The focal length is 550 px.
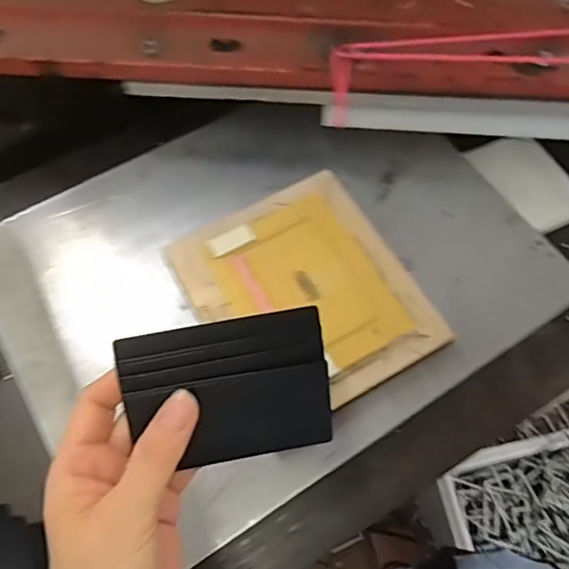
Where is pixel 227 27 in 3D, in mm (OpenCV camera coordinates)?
(-44, -201, 429)

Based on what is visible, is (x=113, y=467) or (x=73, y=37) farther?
(x=73, y=37)

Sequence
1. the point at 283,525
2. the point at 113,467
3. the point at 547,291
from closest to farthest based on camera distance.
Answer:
the point at 113,467
the point at 283,525
the point at 547,291

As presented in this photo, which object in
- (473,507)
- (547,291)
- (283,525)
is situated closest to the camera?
(283,525)

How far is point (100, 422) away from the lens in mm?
267

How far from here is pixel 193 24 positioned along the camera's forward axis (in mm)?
429

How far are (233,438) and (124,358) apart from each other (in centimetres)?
7.2

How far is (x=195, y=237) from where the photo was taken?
1.420ft

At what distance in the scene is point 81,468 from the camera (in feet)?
0.839

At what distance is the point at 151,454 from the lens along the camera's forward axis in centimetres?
25.0

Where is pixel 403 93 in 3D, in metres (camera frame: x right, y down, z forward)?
(0.094, -0.150, 0.431)

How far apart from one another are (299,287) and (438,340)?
11.1 cm

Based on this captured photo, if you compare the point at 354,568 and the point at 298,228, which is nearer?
the point at 298,228

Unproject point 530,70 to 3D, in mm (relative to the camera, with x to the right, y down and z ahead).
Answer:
(193, -168, 430)

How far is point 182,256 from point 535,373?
0.302 metres

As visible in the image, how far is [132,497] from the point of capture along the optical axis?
240 mm

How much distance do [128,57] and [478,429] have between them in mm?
400

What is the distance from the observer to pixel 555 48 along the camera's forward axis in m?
0.423

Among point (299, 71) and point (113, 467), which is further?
point (299, 71)

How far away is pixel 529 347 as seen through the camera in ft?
1.510

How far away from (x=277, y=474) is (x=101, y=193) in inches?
11.00

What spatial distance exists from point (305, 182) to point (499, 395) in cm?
23.5

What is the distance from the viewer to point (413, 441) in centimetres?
42.8
